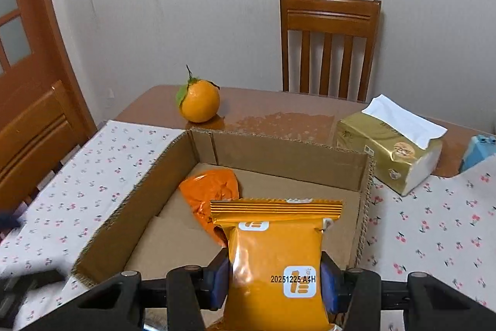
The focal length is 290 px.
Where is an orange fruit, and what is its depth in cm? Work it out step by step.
Position in the image: (200, 103)
Endpoints: (190, 122), (205, 79)
Size in the image = √((205 - 190)² + (122 - 79)²) = 46 px
Physical size ≈ 8.2 cm
Distance from the camera = focal length · physical size / size in the image = 290 · 8.2 / 46 = 51.7 cm
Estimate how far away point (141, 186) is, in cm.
30.9
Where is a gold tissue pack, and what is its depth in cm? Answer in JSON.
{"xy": [393, 153], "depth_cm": 34.7}
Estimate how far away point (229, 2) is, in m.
1.04
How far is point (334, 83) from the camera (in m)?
1.11
